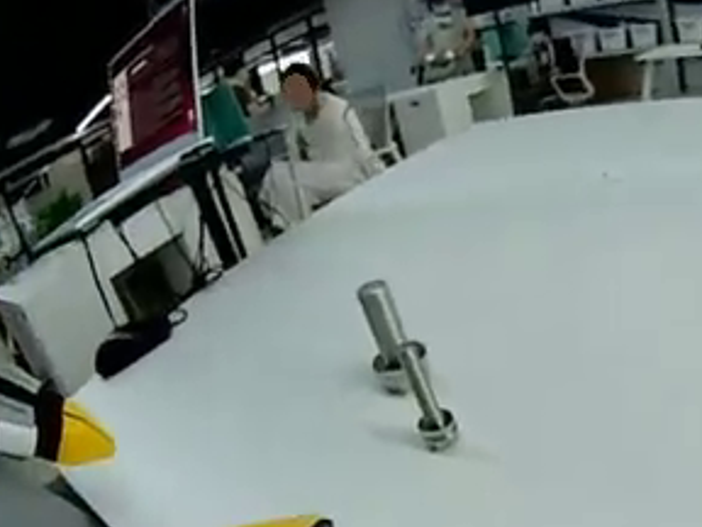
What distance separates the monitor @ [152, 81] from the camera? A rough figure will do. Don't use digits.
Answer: Eighty-five centimetres
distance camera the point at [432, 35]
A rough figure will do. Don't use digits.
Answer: Four hundred eighty-three centimetres
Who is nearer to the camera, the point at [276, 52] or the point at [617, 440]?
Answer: The point at [617, 440]
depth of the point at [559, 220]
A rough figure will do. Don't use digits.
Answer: Forty-nine centimetres
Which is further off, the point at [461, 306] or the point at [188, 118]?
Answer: The point at [188, 118]
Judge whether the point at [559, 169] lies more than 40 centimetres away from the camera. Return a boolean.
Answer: True
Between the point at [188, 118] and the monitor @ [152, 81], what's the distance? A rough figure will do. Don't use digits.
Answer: Sixteen centimetres
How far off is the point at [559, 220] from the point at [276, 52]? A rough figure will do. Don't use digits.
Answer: Five hundred ninety-five centimetres
